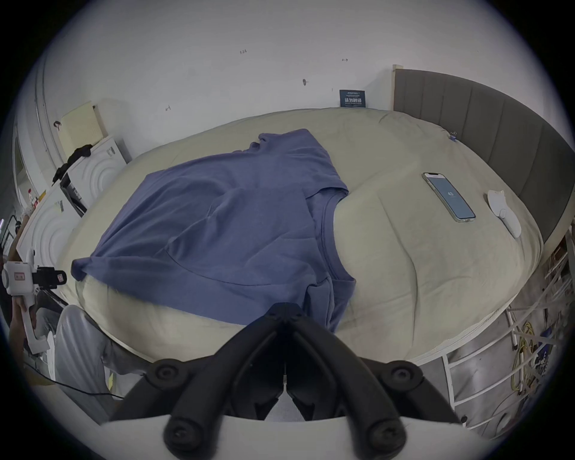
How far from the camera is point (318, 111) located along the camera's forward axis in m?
0.742

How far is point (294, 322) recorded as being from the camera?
80 mm

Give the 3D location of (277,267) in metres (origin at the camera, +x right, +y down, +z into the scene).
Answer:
(-0.011, 0.042, 0.191)

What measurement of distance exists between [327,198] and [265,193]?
0.103 m

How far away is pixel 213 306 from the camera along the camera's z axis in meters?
0.173

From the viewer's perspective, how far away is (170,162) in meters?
0.549

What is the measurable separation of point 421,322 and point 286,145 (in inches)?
17.11

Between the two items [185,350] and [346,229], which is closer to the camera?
[185,350]

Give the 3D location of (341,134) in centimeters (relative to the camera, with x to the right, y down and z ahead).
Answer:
(16.4, -29.4, 45.2)

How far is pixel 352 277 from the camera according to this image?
176mm

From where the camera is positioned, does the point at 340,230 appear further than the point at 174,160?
No

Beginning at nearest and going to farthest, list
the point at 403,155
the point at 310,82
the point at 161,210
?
the point at 161,210, the point at 403,155, the point at 310,82

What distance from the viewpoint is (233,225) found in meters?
0.243

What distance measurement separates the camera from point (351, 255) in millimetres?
197

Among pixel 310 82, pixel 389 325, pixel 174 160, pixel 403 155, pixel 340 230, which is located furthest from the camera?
pixel 310 82

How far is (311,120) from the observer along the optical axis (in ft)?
1.969

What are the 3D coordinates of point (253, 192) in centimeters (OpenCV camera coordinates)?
(-5.8, -6.4, 28.2)

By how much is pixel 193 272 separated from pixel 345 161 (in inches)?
13.89

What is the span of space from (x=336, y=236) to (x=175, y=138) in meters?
1.408

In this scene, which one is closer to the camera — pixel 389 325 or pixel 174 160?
pixel 389 325

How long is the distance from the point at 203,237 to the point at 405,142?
0.575m

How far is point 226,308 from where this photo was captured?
171mm

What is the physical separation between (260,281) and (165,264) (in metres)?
0.151
